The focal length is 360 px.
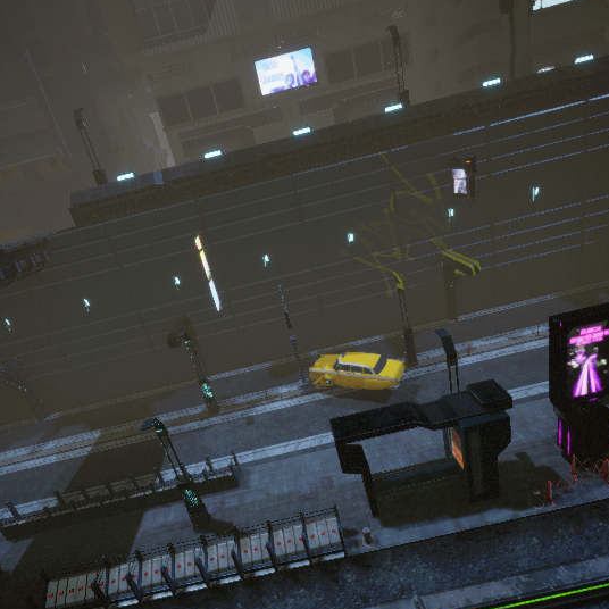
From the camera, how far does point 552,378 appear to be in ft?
41.7

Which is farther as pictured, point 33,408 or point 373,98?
point 373,98

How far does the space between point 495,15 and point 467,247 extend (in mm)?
20524

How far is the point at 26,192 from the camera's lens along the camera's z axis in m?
33.9

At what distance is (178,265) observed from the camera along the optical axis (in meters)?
23.1

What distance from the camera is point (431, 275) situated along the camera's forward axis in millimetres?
24918

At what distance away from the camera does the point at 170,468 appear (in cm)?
1805

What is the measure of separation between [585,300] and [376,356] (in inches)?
609

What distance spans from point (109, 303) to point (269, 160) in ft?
46.0

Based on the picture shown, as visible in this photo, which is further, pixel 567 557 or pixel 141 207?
pixel 141 207

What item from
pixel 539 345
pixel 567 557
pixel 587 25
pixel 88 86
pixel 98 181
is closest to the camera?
pixel 567 557

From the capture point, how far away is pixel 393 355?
23.3 m

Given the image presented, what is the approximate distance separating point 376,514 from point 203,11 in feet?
130

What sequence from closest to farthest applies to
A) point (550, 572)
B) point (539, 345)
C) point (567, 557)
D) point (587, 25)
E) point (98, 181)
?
point (550, 572), point (567, 557), point (539, 345), point (98, 181), point (587, 25)

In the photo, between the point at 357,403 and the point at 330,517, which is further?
the point at 357,403

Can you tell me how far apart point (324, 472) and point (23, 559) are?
43.0ft

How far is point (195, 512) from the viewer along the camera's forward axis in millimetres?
14184

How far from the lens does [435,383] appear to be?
65.1 ft

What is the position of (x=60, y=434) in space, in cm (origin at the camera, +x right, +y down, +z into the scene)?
(-1584, 843, 2307)

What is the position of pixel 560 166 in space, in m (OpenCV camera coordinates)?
(15.92, -8.63, 23.23)

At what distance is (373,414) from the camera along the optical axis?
1296 cm

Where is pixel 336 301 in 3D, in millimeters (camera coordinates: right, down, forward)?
(2161, -210, 24927)

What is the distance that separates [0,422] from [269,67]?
3632 cm
